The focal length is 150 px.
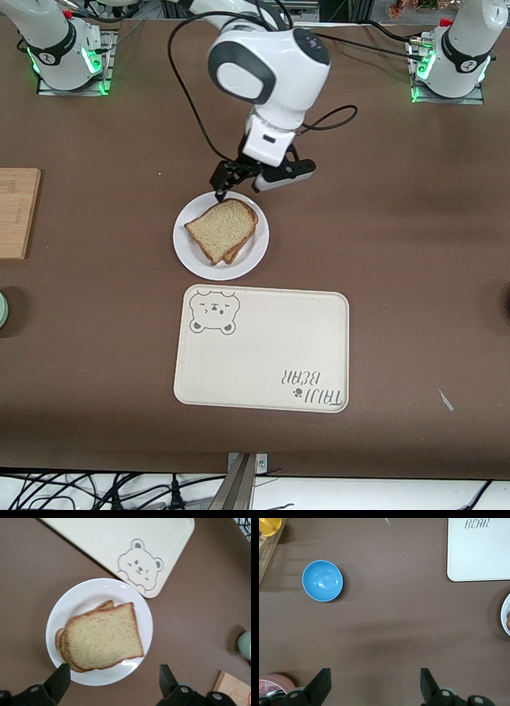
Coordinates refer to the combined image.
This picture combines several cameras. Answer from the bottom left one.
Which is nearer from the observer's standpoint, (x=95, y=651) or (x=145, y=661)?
(x=95, y=651)

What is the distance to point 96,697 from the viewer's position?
0.360 metres

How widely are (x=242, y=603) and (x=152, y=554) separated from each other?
1.396 ft

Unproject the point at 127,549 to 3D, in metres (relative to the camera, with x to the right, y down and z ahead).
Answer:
(0.002, -0.148, 0.355)

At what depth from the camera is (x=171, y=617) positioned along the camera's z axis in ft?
1.413

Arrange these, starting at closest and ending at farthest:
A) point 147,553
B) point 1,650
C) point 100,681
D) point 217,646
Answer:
1. point 1,650
2. point 100,681
3. point 147,553
4. point 217,646

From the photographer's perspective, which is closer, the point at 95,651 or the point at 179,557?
the point at 95,651

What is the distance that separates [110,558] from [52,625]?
0.187 m

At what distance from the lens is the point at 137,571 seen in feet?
1.216

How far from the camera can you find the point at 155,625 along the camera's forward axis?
411 millimetres

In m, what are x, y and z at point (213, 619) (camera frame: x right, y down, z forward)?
(0.291, 0.022, 0.504)

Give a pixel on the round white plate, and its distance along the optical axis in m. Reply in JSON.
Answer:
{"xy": [84, 596], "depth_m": 0.307}

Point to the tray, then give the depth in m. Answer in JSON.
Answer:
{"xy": [118, 538], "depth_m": 0.344}

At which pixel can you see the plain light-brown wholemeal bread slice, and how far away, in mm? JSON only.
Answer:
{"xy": [102, 637], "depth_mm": 289}

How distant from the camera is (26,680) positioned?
294mm

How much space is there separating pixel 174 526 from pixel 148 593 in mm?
196

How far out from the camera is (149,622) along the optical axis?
14.40 inches

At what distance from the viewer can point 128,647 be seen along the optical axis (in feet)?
1.004

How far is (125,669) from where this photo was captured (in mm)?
352

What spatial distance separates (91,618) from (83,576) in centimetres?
9.8
